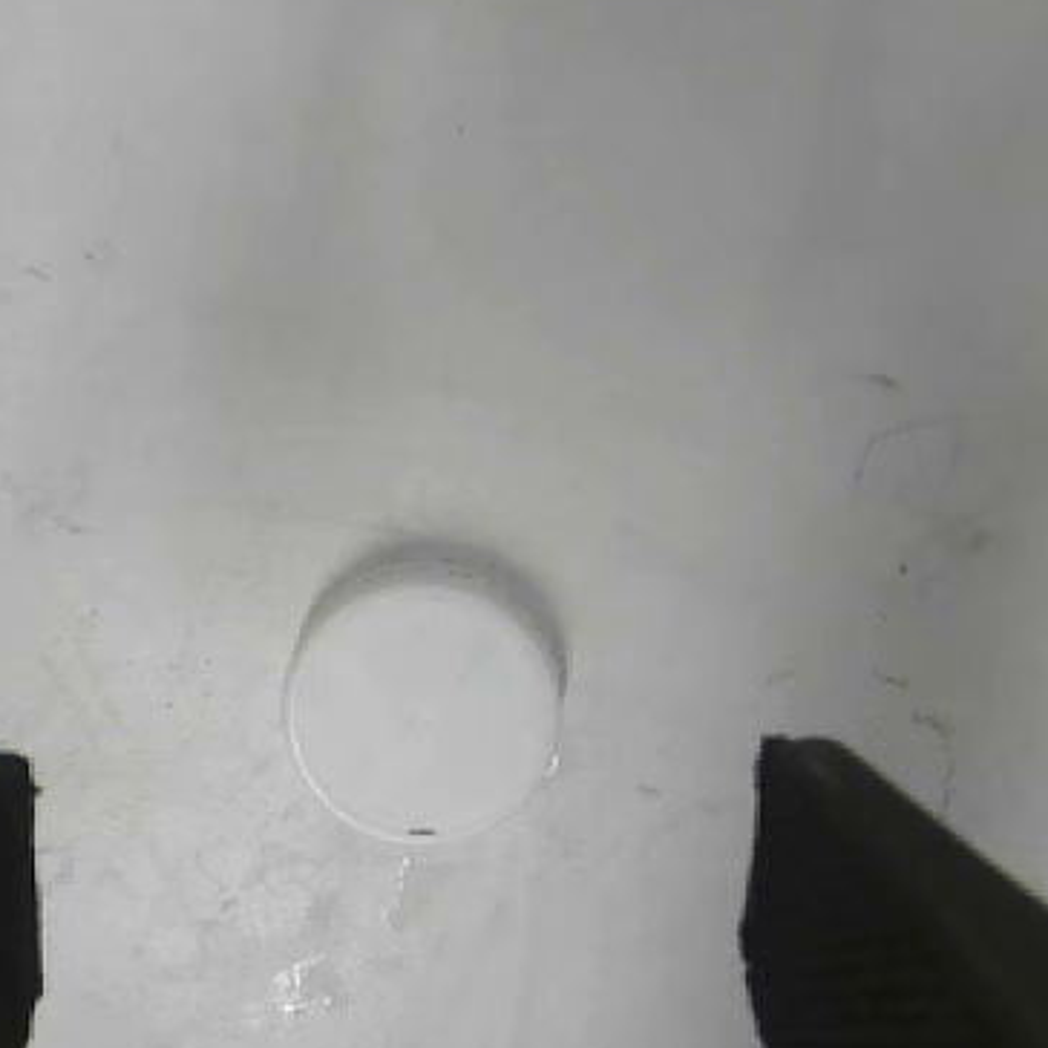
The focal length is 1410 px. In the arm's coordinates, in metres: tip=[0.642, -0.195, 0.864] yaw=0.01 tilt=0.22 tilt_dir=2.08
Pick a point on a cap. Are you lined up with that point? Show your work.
Cap: at (424, 709)
Going straight down, the gripper lands at: (445, 603)
Offset right in the picture ~ -0.002 m
Offset up in the picture ~ -0.016 m
Picture right, in the arm's axes = (cos(yaw), sin(yaw)) = (cos(0.01), sin(0.01)) = (1.000, 0.010)
Picture up, in the arm's axes = (-sin(yaw), cos(yaw)) = (-0.010, 1.000)
Move = offset right * picture right + offset up * picture up = -0.002 * (1.000, 0.010) + (-0.016) * (-0.010, 1.000) = (-0.002, -0.016) m
Target = tip + move = (0.642, -0.195) + (-0.002, -0.016) = (0.640, -0.211) m
Distance to move = sqrt((-0.002)**2 + (-0.016)**2) = 0.016 m
Lined up (within 0.02 m)? 0.016 < 0.02, so yes
